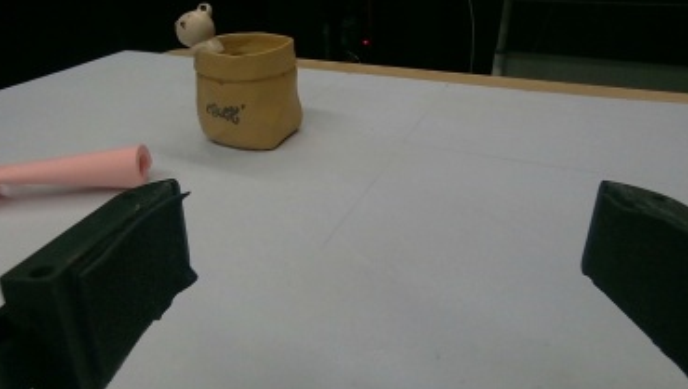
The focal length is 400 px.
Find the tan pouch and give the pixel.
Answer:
(246, 92)

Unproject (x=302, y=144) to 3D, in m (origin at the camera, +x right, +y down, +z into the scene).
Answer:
(-0.034, -0.041, 0.327)

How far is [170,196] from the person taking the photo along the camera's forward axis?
8.4 centimetres

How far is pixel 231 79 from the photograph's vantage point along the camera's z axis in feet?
0.945

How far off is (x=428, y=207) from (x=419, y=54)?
1.700 meters

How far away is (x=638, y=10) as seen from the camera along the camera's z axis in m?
1.317

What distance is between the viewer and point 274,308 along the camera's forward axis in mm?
190

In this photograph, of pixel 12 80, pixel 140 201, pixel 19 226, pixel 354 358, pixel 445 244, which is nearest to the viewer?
pixel 140 201

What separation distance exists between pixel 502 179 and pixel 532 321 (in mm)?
116

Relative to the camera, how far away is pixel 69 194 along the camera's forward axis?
11.15 inches

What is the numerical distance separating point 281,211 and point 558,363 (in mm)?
165

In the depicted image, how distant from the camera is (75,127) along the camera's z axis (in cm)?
38.1

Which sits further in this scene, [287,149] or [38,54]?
[38,54]

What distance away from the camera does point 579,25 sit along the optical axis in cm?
142.4

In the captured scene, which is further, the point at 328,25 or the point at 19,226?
the point at 328,25

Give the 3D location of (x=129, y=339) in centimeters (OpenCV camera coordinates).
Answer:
(-3.8, 2.5, 7.1)

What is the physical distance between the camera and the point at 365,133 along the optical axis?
33.9cm

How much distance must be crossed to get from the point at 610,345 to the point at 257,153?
254 millimetres
